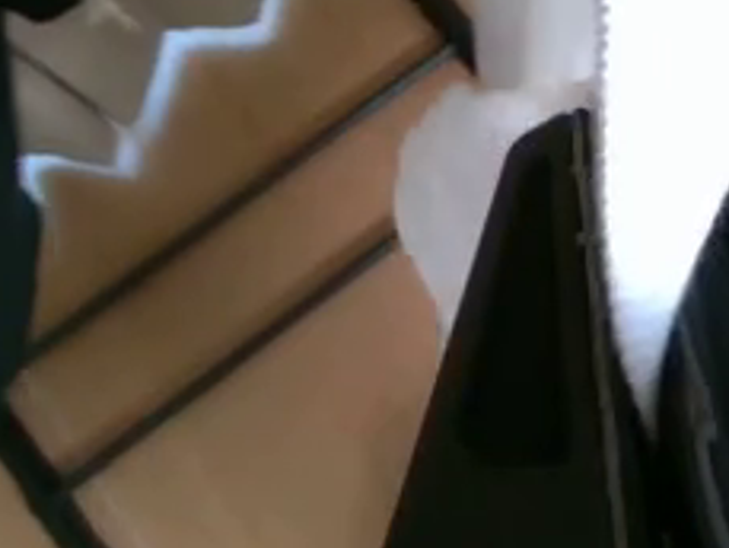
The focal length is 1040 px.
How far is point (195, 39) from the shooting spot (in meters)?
1.421

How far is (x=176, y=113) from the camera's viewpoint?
141.1cm

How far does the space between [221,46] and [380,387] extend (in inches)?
19.67

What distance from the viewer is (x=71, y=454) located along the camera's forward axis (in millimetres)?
1354

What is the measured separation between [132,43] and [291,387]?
0.459 metres

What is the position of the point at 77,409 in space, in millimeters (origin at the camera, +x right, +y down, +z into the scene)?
(-341, 160, 1363)

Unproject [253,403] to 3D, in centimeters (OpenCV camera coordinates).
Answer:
(-13.0, 15.3, 133.0)

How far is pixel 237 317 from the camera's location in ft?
4.439

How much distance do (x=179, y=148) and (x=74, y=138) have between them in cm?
15.8

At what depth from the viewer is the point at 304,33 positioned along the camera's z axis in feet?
4.614

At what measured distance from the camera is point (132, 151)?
1411mm

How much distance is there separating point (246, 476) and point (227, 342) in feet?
0.536

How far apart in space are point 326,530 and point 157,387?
27.2 centimetres

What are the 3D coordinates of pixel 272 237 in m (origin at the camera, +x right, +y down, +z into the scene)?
(-0.112, -0.050, 1.364)

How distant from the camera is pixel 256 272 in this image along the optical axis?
1.359 metres

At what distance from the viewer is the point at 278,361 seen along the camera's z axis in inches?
52.56

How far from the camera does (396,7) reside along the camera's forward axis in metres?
1.395

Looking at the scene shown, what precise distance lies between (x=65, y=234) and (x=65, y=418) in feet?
0.756
